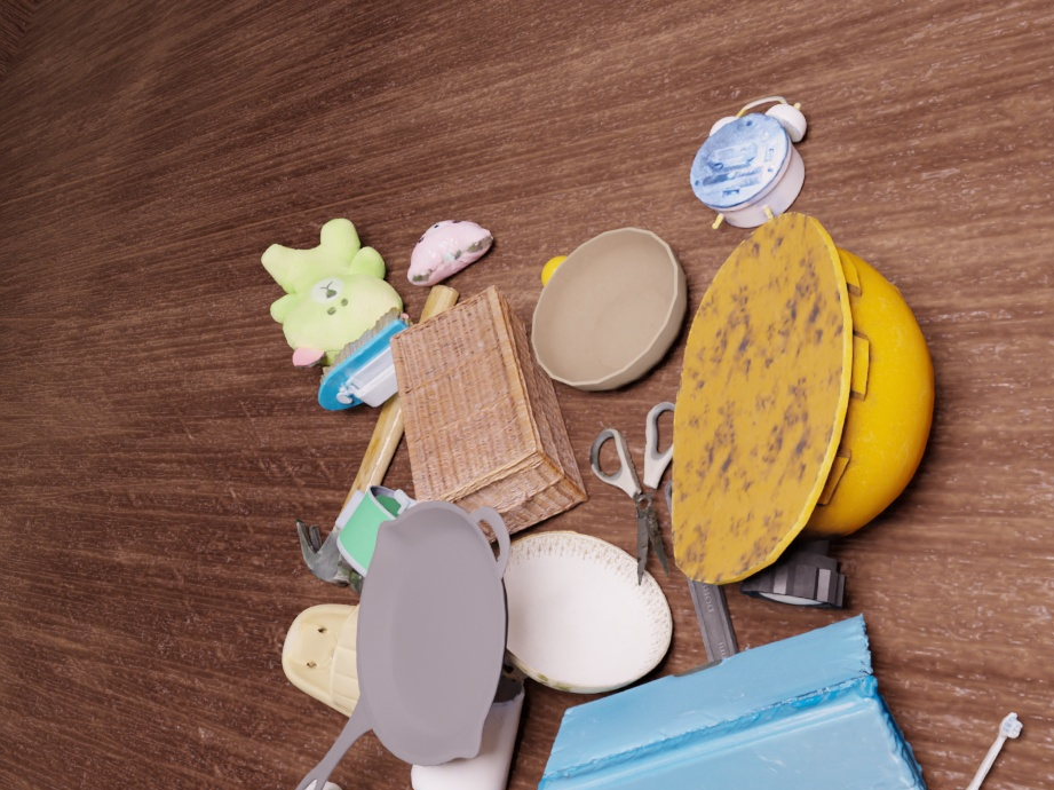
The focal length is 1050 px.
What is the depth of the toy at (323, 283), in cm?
118.7
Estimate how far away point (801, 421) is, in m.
0.649
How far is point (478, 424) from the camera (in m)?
0.872
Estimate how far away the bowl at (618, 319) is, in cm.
92.8
